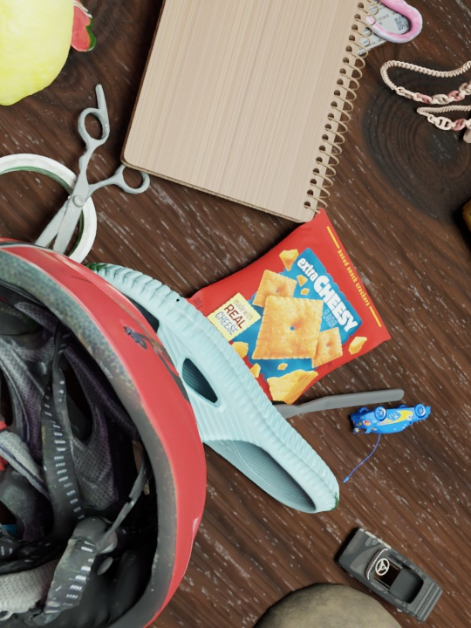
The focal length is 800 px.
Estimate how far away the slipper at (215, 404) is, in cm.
59.6
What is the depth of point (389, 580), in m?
0.678
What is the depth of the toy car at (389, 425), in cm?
71.1
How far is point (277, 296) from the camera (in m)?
0.649
